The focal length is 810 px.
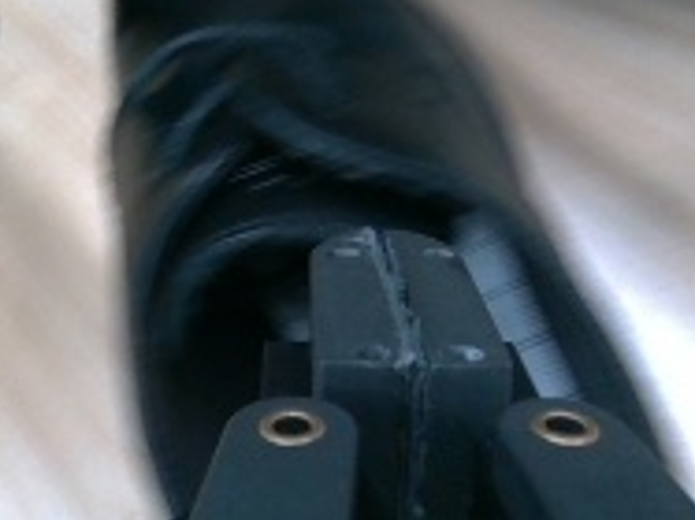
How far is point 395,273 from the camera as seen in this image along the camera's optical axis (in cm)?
10.6

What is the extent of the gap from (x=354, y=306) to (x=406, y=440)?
17 mm

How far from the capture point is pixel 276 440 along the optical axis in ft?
0.236

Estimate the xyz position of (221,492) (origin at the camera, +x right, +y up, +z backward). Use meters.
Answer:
(-0.010, -0.019, -0.065)

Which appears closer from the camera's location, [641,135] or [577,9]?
[641,135]

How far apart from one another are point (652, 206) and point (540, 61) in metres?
0.058

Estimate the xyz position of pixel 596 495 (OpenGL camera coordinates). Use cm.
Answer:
(2.0, -1.9, -6.5)

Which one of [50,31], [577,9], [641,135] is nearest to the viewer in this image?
[641,135]

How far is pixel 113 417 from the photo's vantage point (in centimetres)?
23.6

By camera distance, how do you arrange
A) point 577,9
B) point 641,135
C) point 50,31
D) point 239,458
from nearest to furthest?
point 239,458 → point 641,135 → point 577,9 → point 50,31

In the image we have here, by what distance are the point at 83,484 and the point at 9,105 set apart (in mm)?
155

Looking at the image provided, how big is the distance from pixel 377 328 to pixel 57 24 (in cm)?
27.5

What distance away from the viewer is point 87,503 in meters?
0.227

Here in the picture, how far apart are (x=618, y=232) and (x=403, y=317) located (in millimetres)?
141

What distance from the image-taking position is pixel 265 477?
6.7cm

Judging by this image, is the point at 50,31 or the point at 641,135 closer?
the point at 641,135

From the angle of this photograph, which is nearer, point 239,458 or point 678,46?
point 239,458

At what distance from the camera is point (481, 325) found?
91 millimetres

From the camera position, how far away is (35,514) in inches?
9.07

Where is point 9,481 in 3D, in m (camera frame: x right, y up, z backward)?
(-0.102, -0.066, -0.238)

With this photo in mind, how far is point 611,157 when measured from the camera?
226mm

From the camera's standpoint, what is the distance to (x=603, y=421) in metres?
0.076

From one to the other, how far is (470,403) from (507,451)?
11mm
